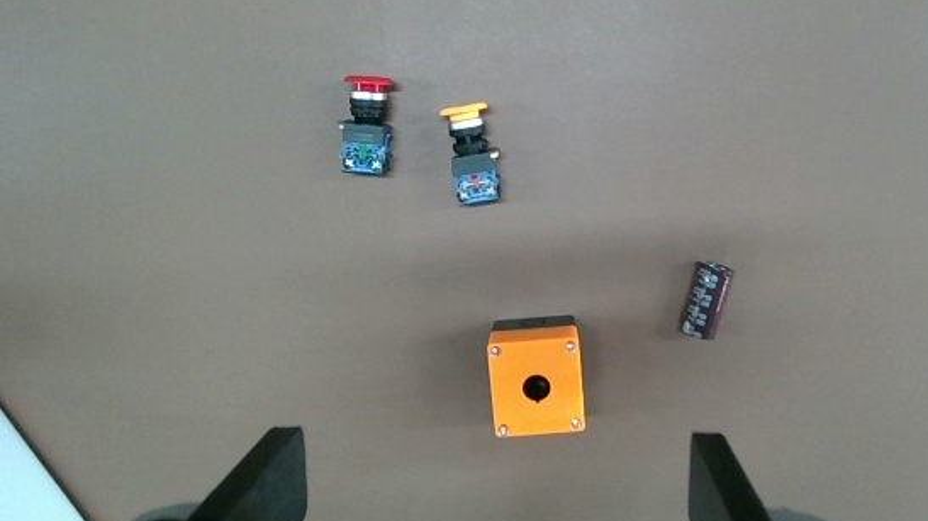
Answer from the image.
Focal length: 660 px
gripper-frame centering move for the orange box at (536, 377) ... 0.01 m to the right, then 0.11 m down.
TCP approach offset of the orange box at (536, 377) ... 0.35 m.
